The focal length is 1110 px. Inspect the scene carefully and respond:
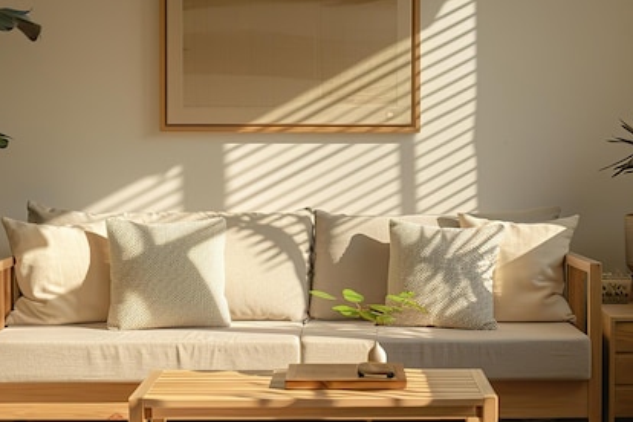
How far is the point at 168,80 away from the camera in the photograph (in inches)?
199

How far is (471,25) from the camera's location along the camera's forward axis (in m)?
5.09

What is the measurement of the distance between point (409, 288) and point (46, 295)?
1461 mm

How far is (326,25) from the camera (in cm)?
506

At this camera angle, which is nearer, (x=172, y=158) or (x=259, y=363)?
(x=259, y=363)

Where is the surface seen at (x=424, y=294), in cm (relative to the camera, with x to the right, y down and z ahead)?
(42, 33, 434)

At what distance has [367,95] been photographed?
5.07m

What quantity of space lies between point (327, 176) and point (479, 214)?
737 mm

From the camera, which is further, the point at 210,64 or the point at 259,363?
the point at 210,64

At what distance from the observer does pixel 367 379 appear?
10.8ft

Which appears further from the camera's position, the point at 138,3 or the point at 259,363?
the point at 138,3

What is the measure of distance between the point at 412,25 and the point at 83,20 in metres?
1.50

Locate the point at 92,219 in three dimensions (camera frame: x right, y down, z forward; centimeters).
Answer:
(-96, 4, 476)

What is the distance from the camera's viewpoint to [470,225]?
466cm

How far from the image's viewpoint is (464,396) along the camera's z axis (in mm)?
3202

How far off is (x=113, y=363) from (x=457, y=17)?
7.34 feet

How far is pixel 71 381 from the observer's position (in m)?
4.10

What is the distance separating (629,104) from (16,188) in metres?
2.82

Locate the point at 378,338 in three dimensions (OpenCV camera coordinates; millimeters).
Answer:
(230, 474, 4124)

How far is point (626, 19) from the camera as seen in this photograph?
5.06 meters

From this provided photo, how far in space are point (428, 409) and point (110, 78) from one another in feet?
8.46
